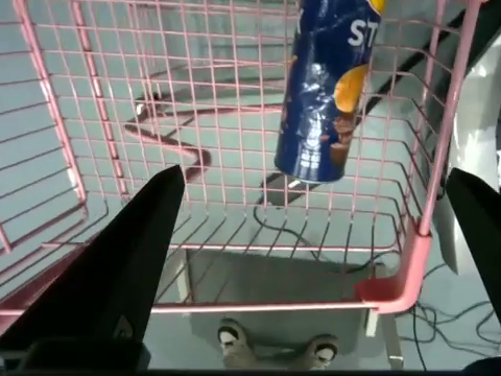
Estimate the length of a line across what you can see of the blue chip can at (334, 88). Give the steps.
Actual span ≈ 5.8 cm
Edges: (288, 80), (361, 94)
Span in pixels = √((361 − 288)² + (94 − 80)²) = 74 px
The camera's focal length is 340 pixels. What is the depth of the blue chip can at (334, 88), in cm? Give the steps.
Distance = focal length × actual span ÷ span in pixels = 340 × 5.8 ÷ 74 = 26.6 cm
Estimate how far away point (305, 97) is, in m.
0.264
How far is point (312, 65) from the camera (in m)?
0.254
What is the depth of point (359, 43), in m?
0.245
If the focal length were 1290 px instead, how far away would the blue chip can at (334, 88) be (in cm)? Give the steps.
Distance = focal length × actual span ÷ span in pixels = 1290 × 5.8 ÷ 74 = 101.1 cm
